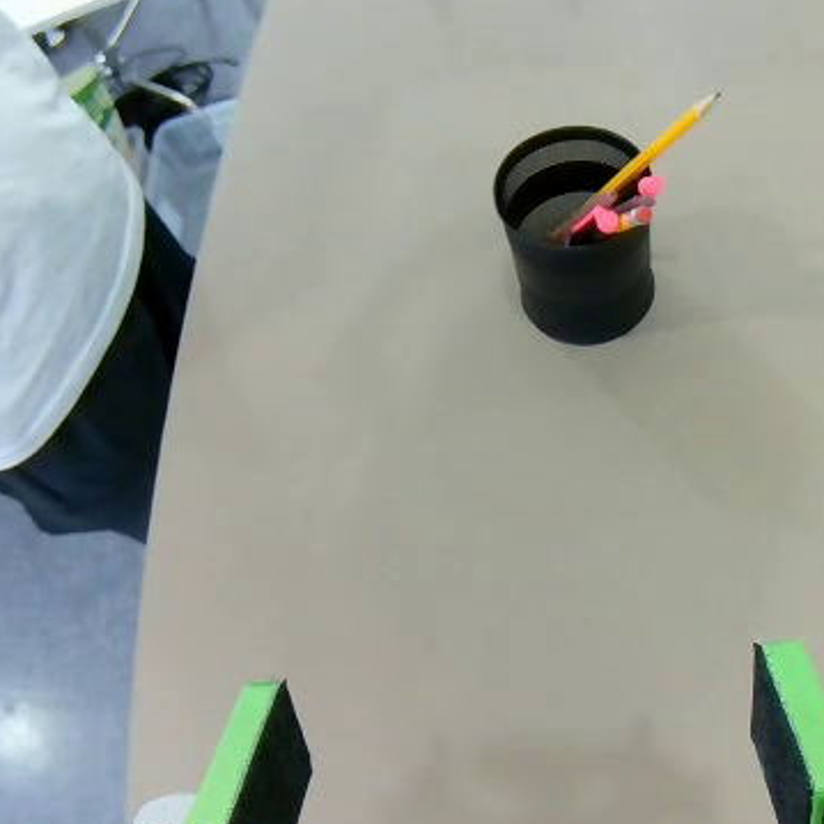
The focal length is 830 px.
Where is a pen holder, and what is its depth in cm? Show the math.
Position in the image: (584, 290)
Edges: (559, 130), (591, 344)
Apparent size = sqrt((591 - 559)^2 + (344 - 130)^2) = 216 px
Actual size: about 12.5 cm
Distance from the camera = focal length * actual size / apparent size = 830 * 12.5 / 216 = 48.0 cm
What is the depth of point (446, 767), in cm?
41.8
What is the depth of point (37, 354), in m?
0.594
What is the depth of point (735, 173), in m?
0.521
